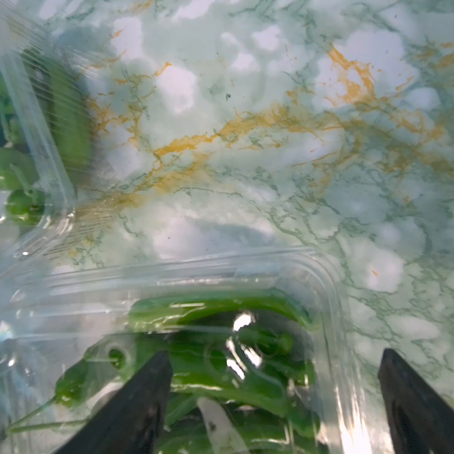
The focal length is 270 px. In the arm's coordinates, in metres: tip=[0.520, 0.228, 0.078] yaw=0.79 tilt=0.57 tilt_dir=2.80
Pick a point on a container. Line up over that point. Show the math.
Container: at (243, 317)
Where the gripper would land: (292, 320)
Gap right in the picture ≈ -0.023 m
Gap up in the picture ≈ 0.001 m
Picture right, in the arm's axes = (cos(yaw), sin(yaw)) = (cos(0.79), sin(0.79)) = (0.704, 0.710)
Picture up, in the arm's axes = (-sin(yaw), cos(yaw)) = (-0.710, 0.704)
Move = gap right * picture right + gap up * picture up = -0.023 * (0.704, 0.710) + 0.001 * (-0.710, 0.704) = (-0.017, -0.016) m
New position = tip + move = (0.520, 0.228) + (-0.017, -0.016) = (0.503, 0.212) m
Length of the move = sqrt((-0.017)^2 + (-0.016)^2) = 0.023 m
Lined up before the move (within 0.02 m)? 0.023 >= 0.02, so no
